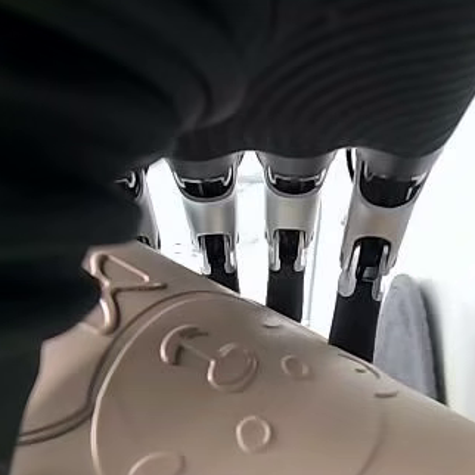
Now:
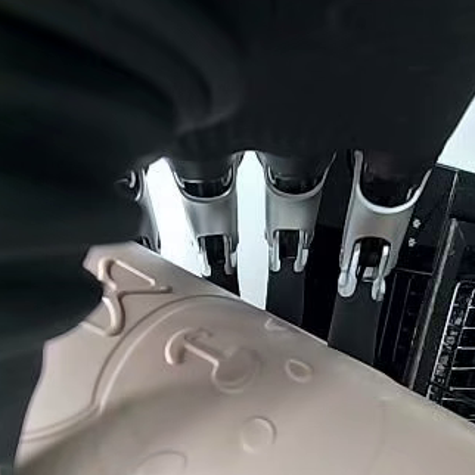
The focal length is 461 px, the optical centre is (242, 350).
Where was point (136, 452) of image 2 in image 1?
moved
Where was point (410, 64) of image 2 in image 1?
on the gripper
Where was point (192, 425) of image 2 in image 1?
moved
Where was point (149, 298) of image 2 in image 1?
moved
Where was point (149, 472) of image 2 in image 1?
moved
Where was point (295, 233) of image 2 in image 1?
on the gripper
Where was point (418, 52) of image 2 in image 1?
on the gripper
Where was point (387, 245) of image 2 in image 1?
on the gripper
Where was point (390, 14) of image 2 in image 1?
on the gripper
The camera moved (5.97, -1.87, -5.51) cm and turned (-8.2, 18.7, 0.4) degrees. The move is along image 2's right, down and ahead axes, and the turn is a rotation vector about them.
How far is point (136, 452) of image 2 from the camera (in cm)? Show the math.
Same point in image 1: it moved, so can't triangulate
Depth ≈ 8.1 cm
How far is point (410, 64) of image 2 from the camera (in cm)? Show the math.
Same point in image 1: it moves with the camera, so can't triangulate
Depth ≈ 6.4 cm
